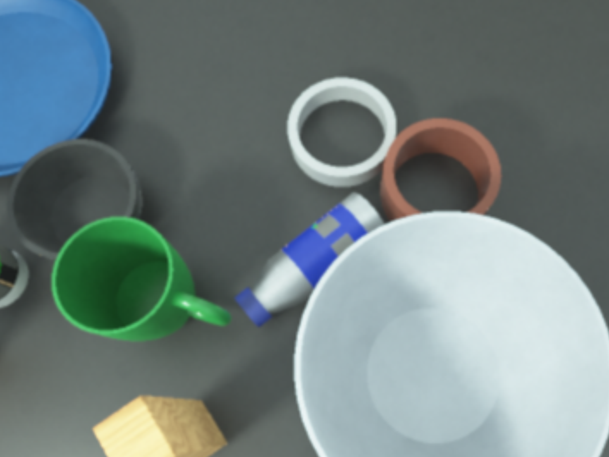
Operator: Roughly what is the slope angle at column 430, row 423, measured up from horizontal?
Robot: Approximately 0°.
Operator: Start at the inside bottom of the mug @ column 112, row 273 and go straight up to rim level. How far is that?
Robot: Approximately 8.9 cm.
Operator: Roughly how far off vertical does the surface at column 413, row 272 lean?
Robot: Approximately 31°.
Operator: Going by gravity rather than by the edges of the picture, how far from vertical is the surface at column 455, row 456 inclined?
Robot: Approximately 38°.
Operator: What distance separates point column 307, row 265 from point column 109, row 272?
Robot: Approximately 15.7 cm.
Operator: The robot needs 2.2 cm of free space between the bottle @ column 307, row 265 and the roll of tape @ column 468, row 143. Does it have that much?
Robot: No.
